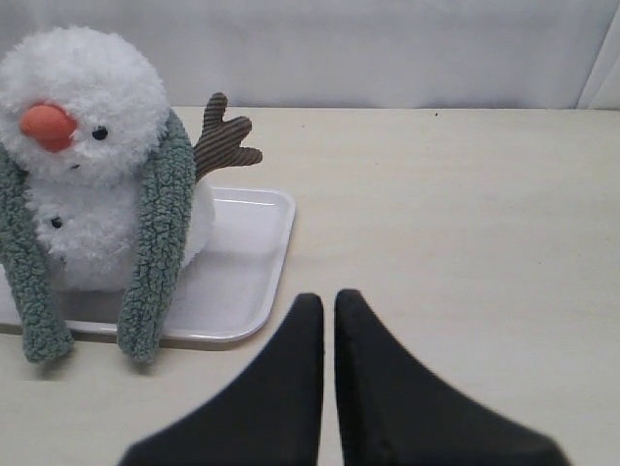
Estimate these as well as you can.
green scarf pixel: column 158, row 233
camera-to-spot at pixel column 22, row 411 distance: 302 millimetres
plush snowman position in the image: column 91, row 107
the white tray near column 242, row 273 z distance from camera: 404 millimetres
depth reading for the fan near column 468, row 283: Not in frame
